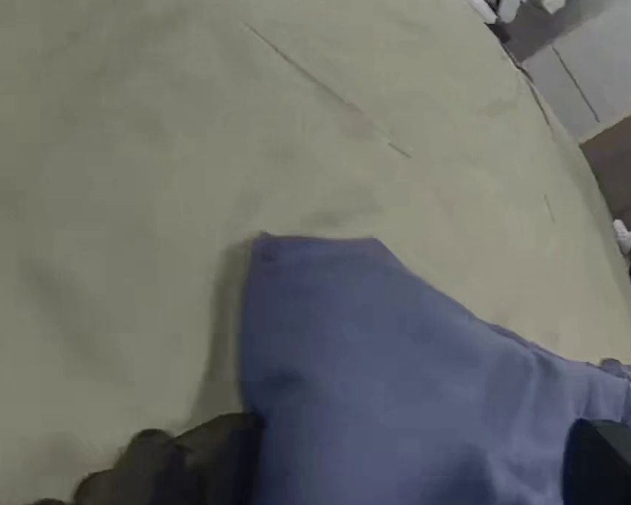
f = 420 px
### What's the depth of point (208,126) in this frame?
15 cm from the camera.

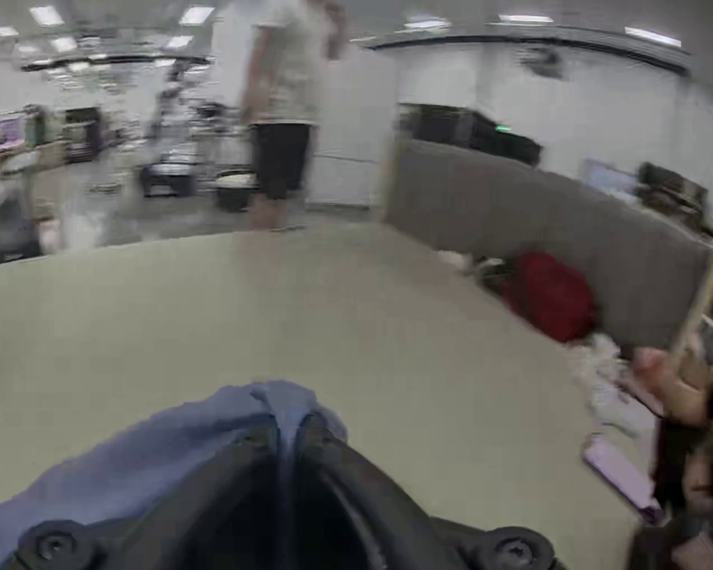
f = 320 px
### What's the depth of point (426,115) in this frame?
408 cm from the camera.

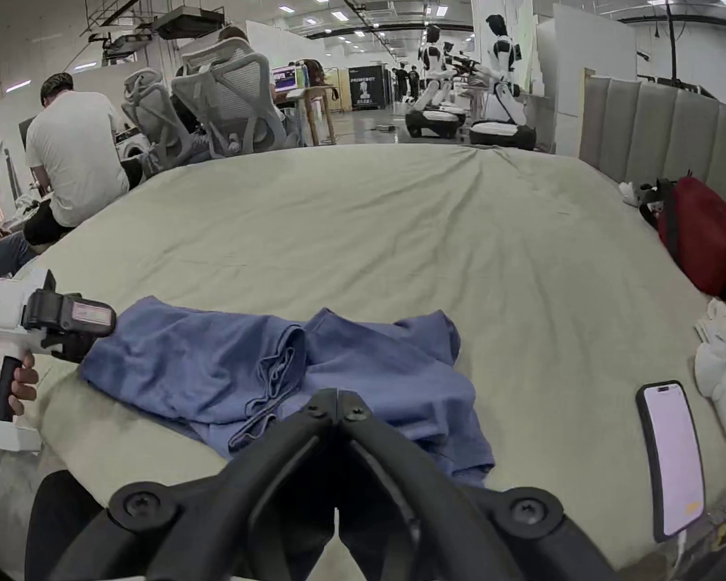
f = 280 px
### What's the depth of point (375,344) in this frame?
20 cm from the camera.

